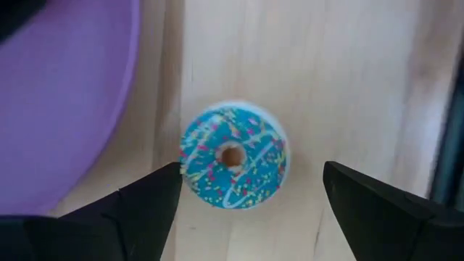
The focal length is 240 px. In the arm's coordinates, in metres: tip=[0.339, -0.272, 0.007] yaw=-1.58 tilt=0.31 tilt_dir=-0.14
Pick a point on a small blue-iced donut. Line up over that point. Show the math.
Small blue-iced donut: pixel (232, 155)
Going straight down, the gripper lands at: (255, 174)
Gap right in the picture: about -0.011 m
Gap up in the picture: about 0.010 m
Picture right, in the arm's axes = (cos(yaw), sin(yaw)) = (cos(-1.58), sin(-1.58)) = (-0.009, -1.000)
Picture up, in the arm's axes = (-sin(yaw), cos(yaw)) = (1.000, -0.009)
Move = gap right * picture right + gap up * picture up = -0.011 * (-0.009, -1.000) + 0.010 * (1.000, -0.009) = (0.010, 0.011) m
Target = tip + move = (0.339, -0.272) + (0.010, 0.011) = (0.349, -0.261) m
Distance to move = sqrt(0.010^2 + 0.011^2) = 0.015 m
Lined up before moving (within 0.02 m)? 0.015 < 0.02, so yes
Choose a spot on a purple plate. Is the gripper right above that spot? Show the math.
Purple plate: pixel (66, 95)
Going straight down, the gripper lands at: (255, 174)
Gap right in the picture: about -0.085 m
Gap up in the picture: about 0.036 m
Picture right, in the arm's axes = (cos(yaw), sin(yaw)) = (cos(-1.58), sin(-1.58)) = (-0.009, -1.000)
Picture up, in the arm's axes = (-sin(yaw), cos(yaw)) = (1.000, -0.009)
Move = gap right * picture right + gap up * picture up = -0.085 * (-0.009, -1.000) + 0.036 * (1.000, -0.009) = (0.037, 0.085) m
Target = tip + move = (0.339, -0.272) + (0.037, 0.085) = (0.376, -0.187) m
Distance to move = sqrt(0.037^2 + 0.085^2) = 0.093 m
Lined up (within 0.02 m)? 0.093 >= 0.02, so no
